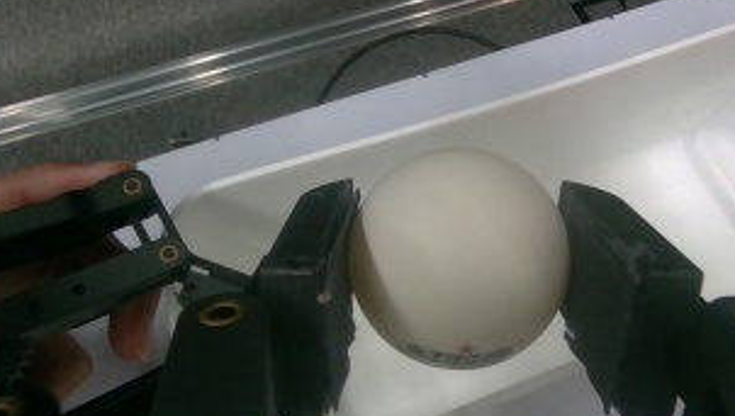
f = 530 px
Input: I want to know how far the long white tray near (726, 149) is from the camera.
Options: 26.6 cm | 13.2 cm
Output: 26.6 cm
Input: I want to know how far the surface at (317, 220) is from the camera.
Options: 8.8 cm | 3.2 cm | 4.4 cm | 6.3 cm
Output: 8.8 cm
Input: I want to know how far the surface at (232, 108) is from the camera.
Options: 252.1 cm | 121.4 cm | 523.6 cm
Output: 121.4 cm
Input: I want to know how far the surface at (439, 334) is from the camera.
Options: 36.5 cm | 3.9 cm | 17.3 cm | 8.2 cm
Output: 8.2 cm
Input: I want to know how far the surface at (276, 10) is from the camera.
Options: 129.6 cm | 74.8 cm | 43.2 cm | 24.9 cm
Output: 129.6 cm
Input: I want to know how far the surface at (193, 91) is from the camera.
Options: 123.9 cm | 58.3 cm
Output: 123.9 cm
